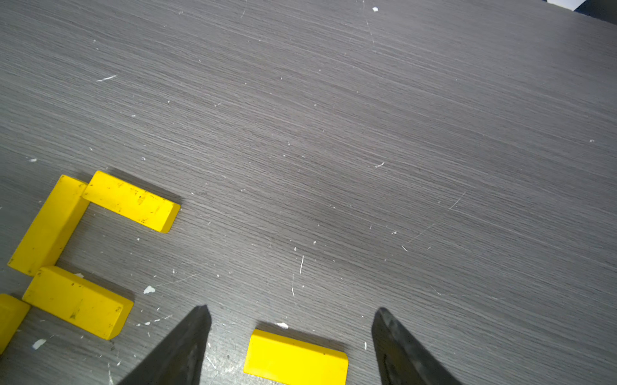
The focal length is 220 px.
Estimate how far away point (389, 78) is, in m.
0.271
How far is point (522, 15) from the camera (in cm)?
29.6
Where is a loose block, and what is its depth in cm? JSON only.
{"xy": [296, 358], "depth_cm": 18.8}
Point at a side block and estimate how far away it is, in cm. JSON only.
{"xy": [47, 226], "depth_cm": 21.2}
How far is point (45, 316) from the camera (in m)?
0.210
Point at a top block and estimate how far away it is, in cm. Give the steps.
Location: (130, 201)
Opposite edges: (88, 183), (174, 220)
Apparent size = sqrt((174 - 88)^2 + (220 - 183)^2) = 94 px
Physical size ≈ 9.7 cm
Distance = focal length * physical size / apparent size = 220 * 9.7 / 94 = 22.7 cm
